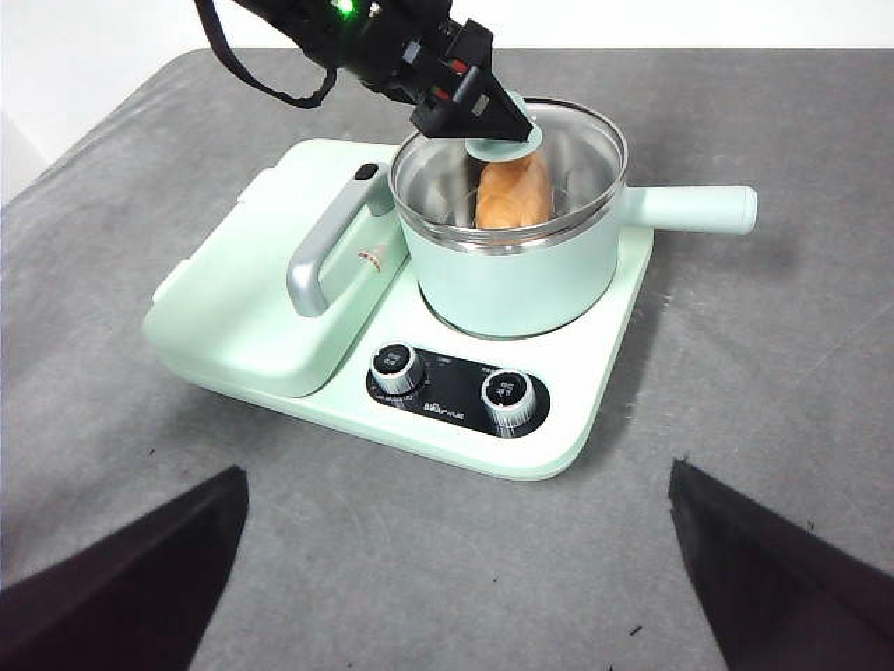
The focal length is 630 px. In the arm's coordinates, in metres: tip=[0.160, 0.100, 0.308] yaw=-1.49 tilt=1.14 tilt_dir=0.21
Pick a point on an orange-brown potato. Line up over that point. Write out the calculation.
Orange-brown potato: at (513, 188)
Where the gripper would land: below the picture
Gap right in the picture: about 0.000 m
Gap up in the picture: about 0.290 m
Picture right, in the arm's axes = (cos(yaw), sin(yaw)) = (cos(-1.49), sin(-1.49)) = (0.081, -0.997)
Picture up, in the arm's axes = (-sin(yaw), cos(yaw)) = (0.997, 0.081)
Move = gap right * picture right + gap up * picture up = 0.000 * (0.081, -0.997) + 0.290 * (0.997, 0.081) = (0.289, 0.023) m
Target = tip + move = (0.160, 0.100) + (0.289, 0.023) = (0.449, 0.123) m
Length of the move = sqrt(0.289^2 + 0.023^2) = 0.290 m
Lined up already (within 0.02 m)? 0.290 >= 0.02, so no
